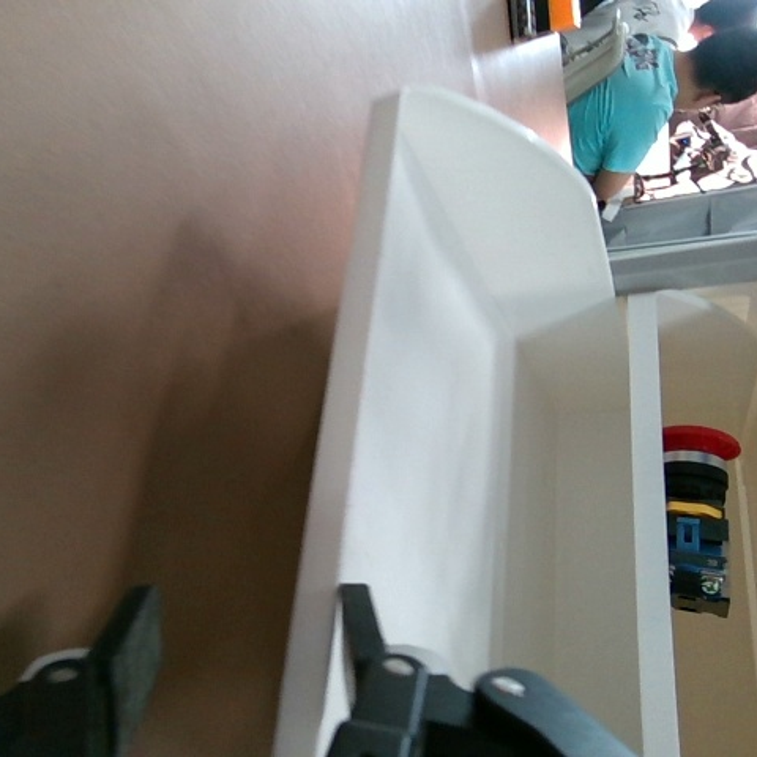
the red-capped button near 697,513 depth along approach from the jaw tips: 91 millimeters
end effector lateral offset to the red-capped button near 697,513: 182 millimeters right
